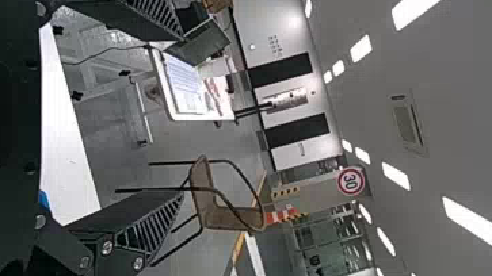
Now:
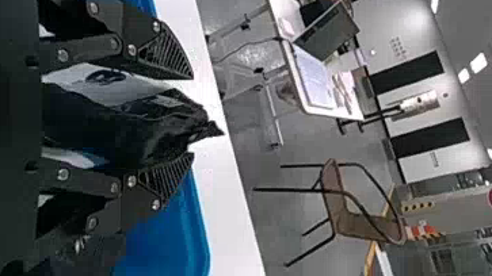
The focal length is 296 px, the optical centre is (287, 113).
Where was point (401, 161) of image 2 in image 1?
[273, 151]
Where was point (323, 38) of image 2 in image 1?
[195, 48]
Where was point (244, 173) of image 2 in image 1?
[105, 175]
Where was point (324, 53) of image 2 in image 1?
[197, 59]
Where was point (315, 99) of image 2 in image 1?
[183, 107]
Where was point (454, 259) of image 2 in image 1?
[313, 233]
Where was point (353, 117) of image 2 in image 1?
[223, 117]
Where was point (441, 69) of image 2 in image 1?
[310, 69]
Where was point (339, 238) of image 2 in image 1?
[207, 231]
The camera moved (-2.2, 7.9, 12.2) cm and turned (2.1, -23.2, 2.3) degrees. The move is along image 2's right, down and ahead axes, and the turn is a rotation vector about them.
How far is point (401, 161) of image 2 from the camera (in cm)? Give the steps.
Match in image 1: (273, 151)
Lens distortion: small
Corrected for the turn = (273, 151) rotated by (-2.1, 23.2, -2.3) degrees = (400, 163)
Parallax in y = 163 - 161 = 2 px, too small to triangulate
Depth ≈ 945.4 cm
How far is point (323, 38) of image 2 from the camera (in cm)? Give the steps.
Match in image 1: (195, 48)
Lens distortion: small
Corrected for the turn = (195, 48) rotated by (-2.1, 23.2, -2.3) degrees = (316, 63)
Parallax in y = 63 - 38 = 25 px
Pixels from centre = 63 - 113 = -50 px
Depth = (focal length * move down - pixels from centre * move ahead) / parallax = (296 * 7.9 - (-50) * 12.2) / 25 = (2338.4 - (-610)) / 25 = 2948.4 / 25 = 117.9 cm
